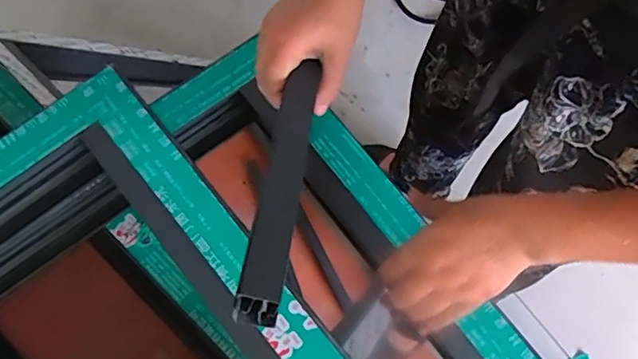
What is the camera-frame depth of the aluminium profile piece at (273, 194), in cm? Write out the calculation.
Edges: (309, 59), (251, 325)
Physical size across the line of sight ≈ 19.8 cm
Apparent size = √((309 − 251)² + (325 − 59)²) = 272 px
Focal length ≈ 530 px
Distance = focal length × physical size / apparent size = 530 × 19.8 / 272 = 38.6 cm
